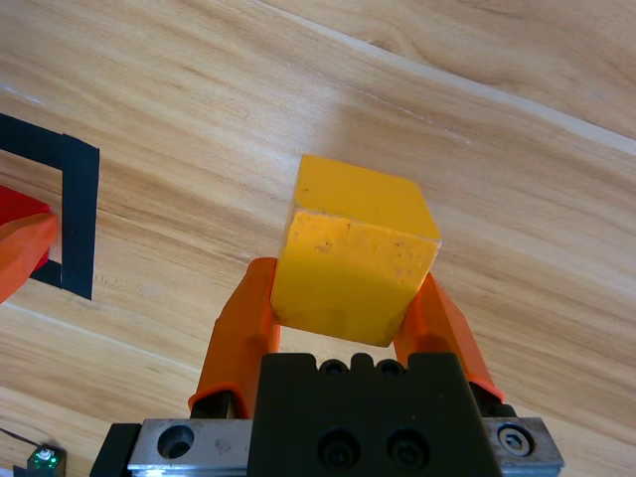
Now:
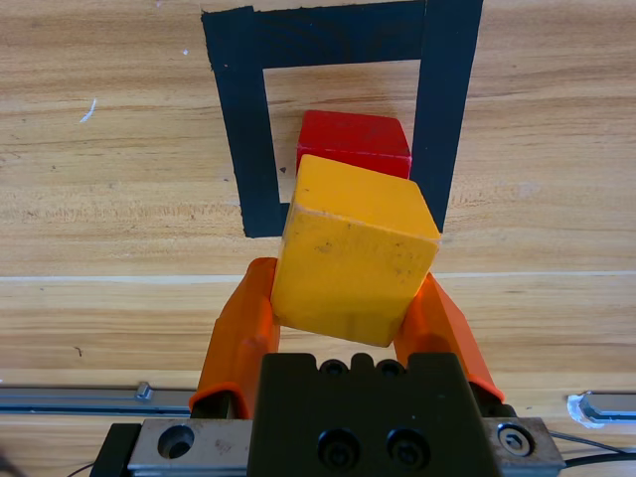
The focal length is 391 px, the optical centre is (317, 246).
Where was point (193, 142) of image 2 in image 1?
out of view
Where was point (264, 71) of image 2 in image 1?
out of view
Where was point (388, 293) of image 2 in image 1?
moved
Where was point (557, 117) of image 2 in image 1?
[161, 246]
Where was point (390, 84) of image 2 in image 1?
[42, 178]
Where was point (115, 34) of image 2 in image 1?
out of view
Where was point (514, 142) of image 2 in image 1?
[134, 252]
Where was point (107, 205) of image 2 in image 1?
out of view
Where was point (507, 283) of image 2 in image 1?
[147, 360]
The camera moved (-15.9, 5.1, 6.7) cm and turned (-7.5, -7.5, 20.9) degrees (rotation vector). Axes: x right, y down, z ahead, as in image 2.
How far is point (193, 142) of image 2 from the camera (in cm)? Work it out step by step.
In image 1: out of view, so can't triangulate
Depth by eye ≈ 17.5 cm
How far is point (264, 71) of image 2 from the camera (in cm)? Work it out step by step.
In image 1: out of view, so can't triangulate
Depth by eye ≈ 15.6 cm
